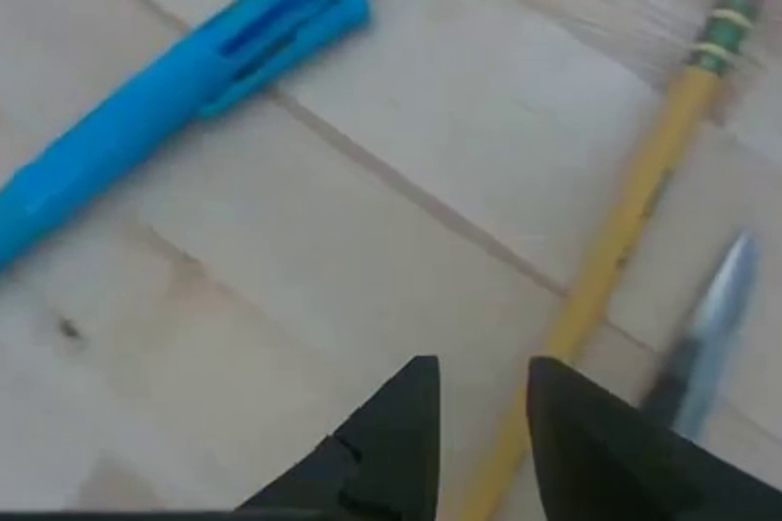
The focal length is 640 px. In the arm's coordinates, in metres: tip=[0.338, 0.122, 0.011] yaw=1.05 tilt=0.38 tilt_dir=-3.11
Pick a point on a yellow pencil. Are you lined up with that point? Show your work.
Yellow pencil: at (694, 87)
Where the gripper would land: (498, 352)
Gap right in the image ≈ 0.038 m
Gap up in the image ≈ 0.054 m
Image right, in the arm's axes = (cos(yaw), sin(yaw)) = (cos(1.05), sin(1.05)) = (0.498, 0.867)
Image up, in the arm's axes = (-sin(yaw), cos(yaw)) = (-0.867, 0.498)
Move = gap right × image right + gap up × image up = 0.038 × (0.498, 0.867) + 0.054 × (-0.867, 0.498) = (-0.028, 0.060) m
New position = tip + move = (0.338, 0.122) + (-0.028, 0.060) = (0.310, 0.182) m
Length of the move = √((-0.028)² + 0.060²) = 0.066 m
Lined up (within 0.02 m)? 0.066 ≥ 0.02, so no
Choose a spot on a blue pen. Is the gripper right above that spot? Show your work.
Blue pen: at (293, 14)
Where the gripper would land: (498, 352)
Gap right in the image ≈ -0.044 m
Gap up in the image ≈ 0.072 m
Image right, in the arm's axes = (cos(yaw), sin(yaw)) = (cos(1.05), sin(1.05)) = (0.498, 0.867)
Image up, in the arm's axes = (-sin(yaw), cos(yaw)) = (-0.867, 0.498)
Move = gap right × image right + gap up × image up = -0.044 × (0.498, 0.867) + 0.072 × (-0.867, 0.498) = (-0.084, -0.002) m
New position = tip + move = (0.338, 0.122) + (-0.084, -0.002) = (0.254, 0.120) m
Length of the move = √((-0.084)² + (-0.002)²) = 0.084 m
Lined up (within 0.02 m)? 0.084 ≥ 0.02, so no
